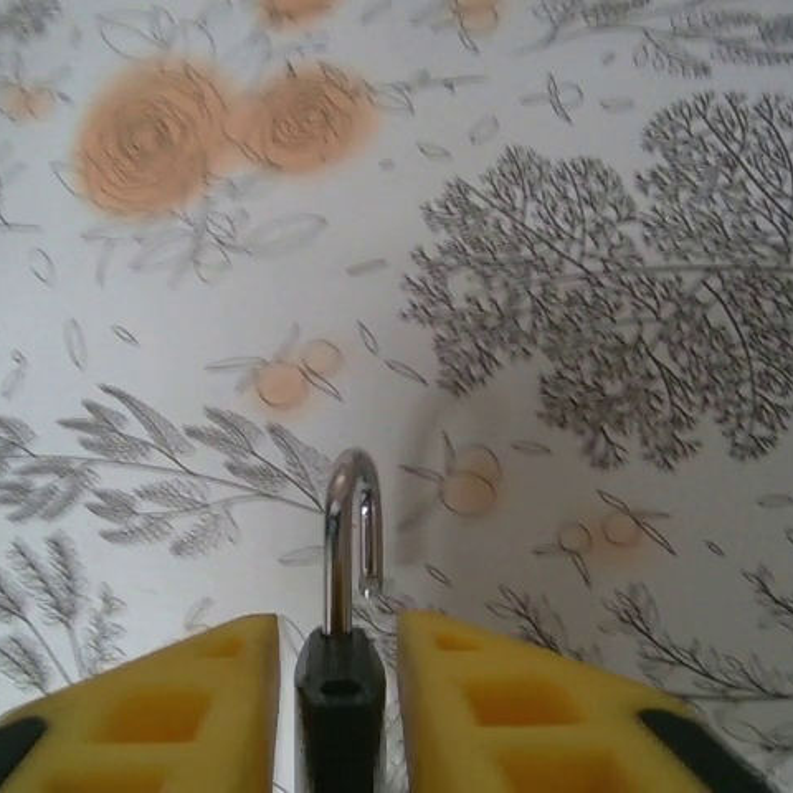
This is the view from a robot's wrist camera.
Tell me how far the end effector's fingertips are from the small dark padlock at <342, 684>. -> The gap is 0.6 cm.
